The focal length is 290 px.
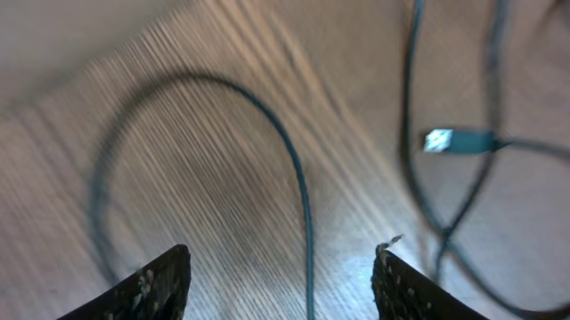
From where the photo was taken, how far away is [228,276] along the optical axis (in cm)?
18.5

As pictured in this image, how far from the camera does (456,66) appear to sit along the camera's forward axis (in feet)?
0.65

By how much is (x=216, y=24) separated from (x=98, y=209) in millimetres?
150

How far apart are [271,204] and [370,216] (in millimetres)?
65

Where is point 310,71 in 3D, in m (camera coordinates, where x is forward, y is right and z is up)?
(0.199, 0.017, 0.061)

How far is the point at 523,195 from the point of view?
0.19 m

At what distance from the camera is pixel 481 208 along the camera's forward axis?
0.19 m

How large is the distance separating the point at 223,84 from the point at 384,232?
5.76 inches

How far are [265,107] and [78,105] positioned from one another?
13.0 cm

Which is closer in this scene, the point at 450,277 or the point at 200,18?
the point at 450,277

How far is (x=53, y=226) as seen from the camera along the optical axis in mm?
189

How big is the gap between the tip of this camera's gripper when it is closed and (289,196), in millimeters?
95

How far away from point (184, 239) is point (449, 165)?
0.18 metres

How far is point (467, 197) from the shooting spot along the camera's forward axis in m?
0.19

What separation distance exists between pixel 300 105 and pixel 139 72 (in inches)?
4.51

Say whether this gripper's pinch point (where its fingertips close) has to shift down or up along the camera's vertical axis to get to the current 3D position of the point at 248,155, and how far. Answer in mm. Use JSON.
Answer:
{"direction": "up", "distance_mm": 37}

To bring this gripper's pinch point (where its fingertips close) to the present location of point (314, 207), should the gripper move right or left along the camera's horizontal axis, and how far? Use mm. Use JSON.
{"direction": "right", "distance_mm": 20}

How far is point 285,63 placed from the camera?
0.20 meters

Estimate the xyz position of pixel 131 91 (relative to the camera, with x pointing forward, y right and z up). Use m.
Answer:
(0.199, -0.107, 0.048)

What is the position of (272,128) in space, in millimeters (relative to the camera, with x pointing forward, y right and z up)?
(195, -9, 22)

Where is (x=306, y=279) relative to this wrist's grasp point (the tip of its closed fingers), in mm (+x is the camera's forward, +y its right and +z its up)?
(89, 14, -42)

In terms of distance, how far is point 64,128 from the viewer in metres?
0.20

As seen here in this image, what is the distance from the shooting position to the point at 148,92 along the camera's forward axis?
7.81 inches
